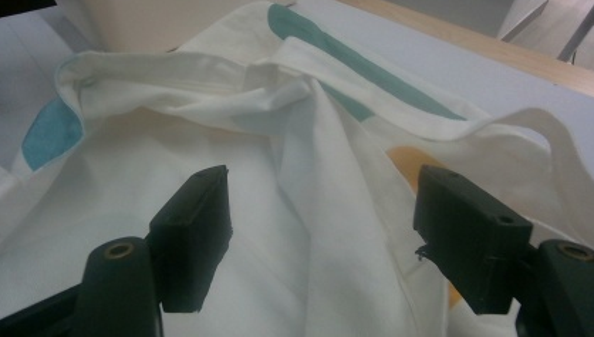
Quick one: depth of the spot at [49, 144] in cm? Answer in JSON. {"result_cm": 20.6}
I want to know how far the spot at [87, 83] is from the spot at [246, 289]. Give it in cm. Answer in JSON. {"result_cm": 18.0}
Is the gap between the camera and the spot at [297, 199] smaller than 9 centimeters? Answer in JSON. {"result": false}
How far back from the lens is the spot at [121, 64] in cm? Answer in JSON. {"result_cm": 21.3}
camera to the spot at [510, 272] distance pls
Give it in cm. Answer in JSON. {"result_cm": 7.0}
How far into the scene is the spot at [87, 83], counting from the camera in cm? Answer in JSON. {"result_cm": 21.6}
